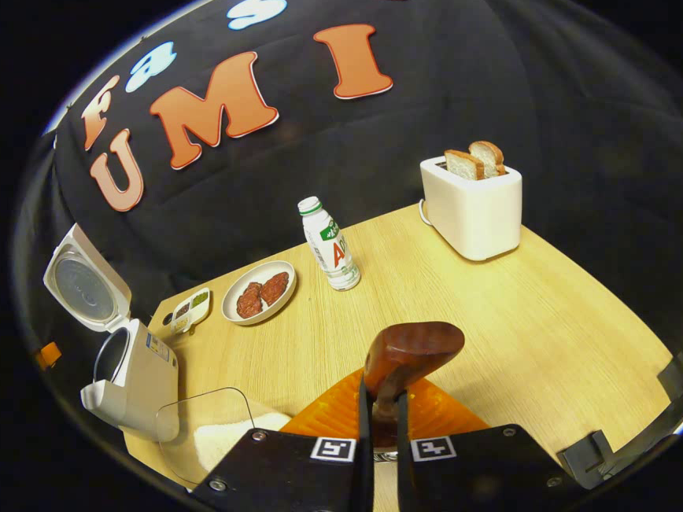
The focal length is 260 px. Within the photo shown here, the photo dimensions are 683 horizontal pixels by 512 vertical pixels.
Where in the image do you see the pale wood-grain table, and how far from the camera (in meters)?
(544, 325), 0.236 meters

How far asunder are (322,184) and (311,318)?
44.1 cm

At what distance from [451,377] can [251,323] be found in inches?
15.23

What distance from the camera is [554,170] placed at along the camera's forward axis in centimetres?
49.4

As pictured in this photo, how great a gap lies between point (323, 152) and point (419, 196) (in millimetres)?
326

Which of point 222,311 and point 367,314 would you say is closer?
point 367,314

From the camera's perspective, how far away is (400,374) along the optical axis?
3.27 inches

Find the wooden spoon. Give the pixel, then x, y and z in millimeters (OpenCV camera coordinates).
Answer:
(410, 352), at (22, 36, 75)

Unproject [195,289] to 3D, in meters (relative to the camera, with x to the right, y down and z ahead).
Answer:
(-0.499, 0.124, 0.746)

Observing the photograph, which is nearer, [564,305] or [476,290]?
[564,305]

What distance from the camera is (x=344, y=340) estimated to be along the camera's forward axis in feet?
1.20

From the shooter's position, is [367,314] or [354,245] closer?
[367,314]

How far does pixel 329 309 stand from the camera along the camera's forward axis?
17.38 inches

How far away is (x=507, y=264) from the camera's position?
1.158ft

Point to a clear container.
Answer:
(209, 431)

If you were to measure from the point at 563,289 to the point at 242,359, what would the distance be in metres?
0.55

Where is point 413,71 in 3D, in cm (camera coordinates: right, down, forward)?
(16.9, -58.9, 50.2)

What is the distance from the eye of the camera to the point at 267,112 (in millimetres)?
551

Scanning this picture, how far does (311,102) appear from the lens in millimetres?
553

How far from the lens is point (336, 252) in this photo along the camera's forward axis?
428 millimetres
